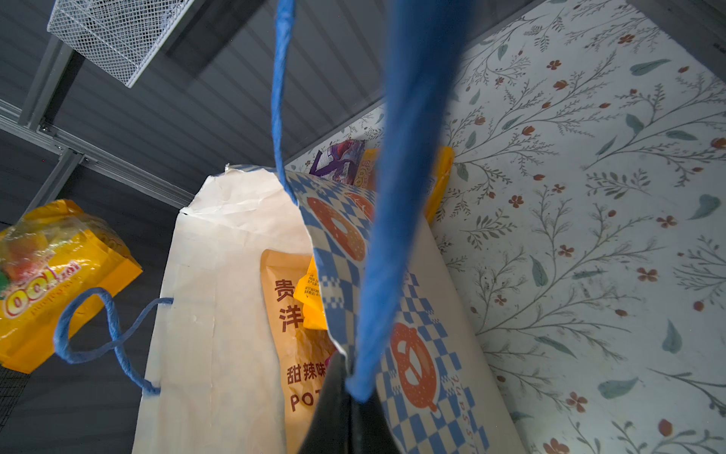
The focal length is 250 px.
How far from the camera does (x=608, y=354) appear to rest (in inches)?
9.47

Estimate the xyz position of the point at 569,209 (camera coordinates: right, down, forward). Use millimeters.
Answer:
(261, -13, 301)

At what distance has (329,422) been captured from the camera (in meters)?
0.062

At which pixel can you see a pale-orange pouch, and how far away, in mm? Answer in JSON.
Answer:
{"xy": [290, 334], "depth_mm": 288}

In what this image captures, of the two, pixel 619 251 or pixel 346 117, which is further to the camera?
pixel 346 117

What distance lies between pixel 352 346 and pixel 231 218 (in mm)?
247

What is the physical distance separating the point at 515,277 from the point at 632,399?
0.126 metres

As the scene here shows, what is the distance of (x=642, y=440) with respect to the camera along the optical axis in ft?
0.697

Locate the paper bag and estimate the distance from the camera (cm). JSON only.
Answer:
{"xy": [219, 314], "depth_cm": 27.5}

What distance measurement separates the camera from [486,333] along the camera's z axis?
0.303 m

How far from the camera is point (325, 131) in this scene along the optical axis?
70.2 cm

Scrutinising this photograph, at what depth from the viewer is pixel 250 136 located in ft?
2.329

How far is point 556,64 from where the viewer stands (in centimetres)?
37.7

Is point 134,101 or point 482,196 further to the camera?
point 134,101

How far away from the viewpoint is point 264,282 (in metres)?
0.317

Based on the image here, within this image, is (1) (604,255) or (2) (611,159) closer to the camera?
(1) (604,255)

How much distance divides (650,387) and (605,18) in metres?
0.437

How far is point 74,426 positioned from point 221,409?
2.152 feet

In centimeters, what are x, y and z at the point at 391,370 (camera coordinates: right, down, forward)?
(1.9, 6.5, 11.9)
